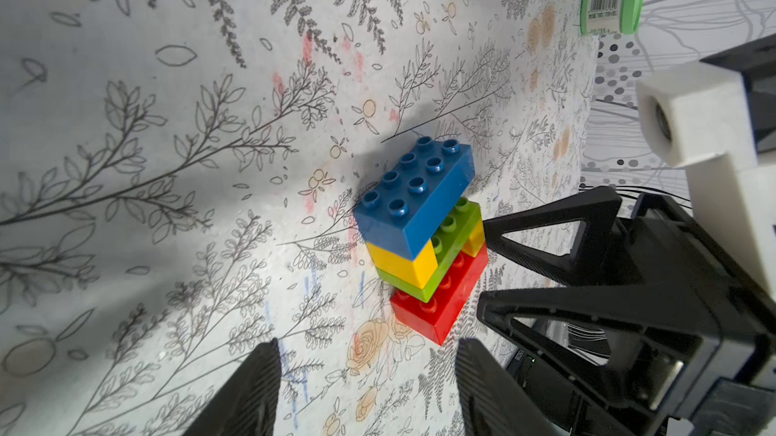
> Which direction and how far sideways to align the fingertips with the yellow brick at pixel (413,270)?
right by 2.3 cm
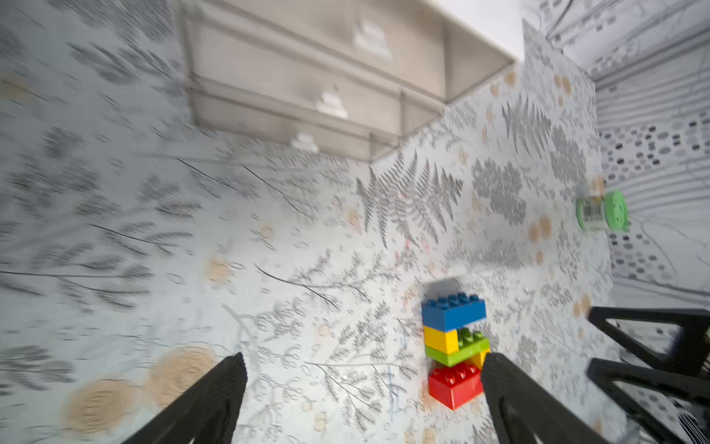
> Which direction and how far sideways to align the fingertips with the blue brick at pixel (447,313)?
right by 8.6 cm
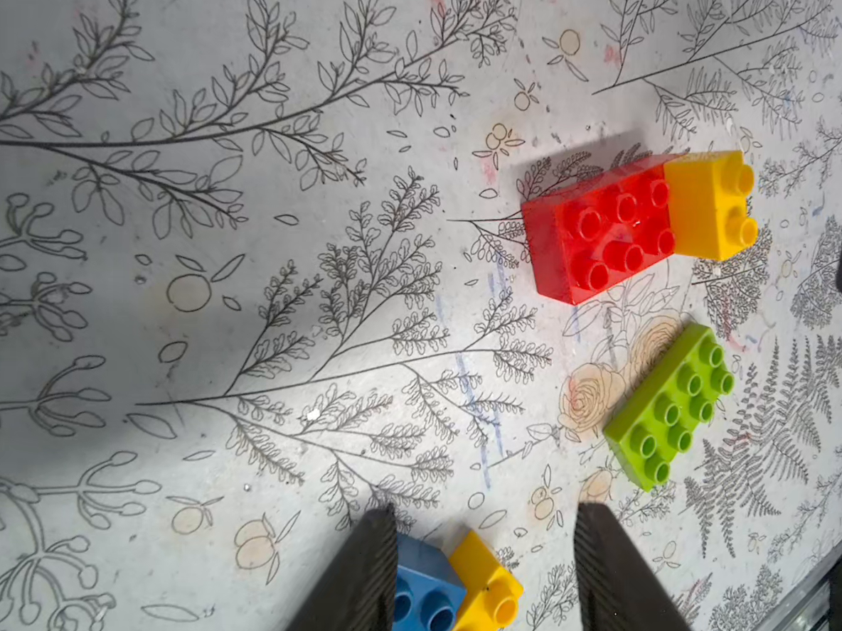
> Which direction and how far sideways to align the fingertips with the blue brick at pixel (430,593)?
left by 1.4 cm
